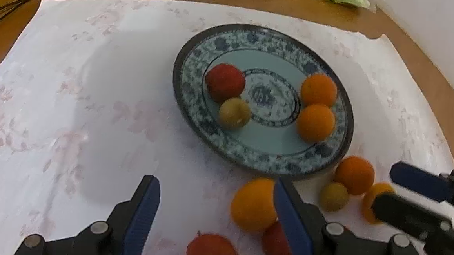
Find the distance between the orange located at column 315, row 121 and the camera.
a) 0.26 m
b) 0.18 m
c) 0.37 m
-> b
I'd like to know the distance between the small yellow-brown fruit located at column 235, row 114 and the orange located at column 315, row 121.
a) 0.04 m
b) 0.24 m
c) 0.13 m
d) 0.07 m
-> d
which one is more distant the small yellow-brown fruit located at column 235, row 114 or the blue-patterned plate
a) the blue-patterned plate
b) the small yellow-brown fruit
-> a
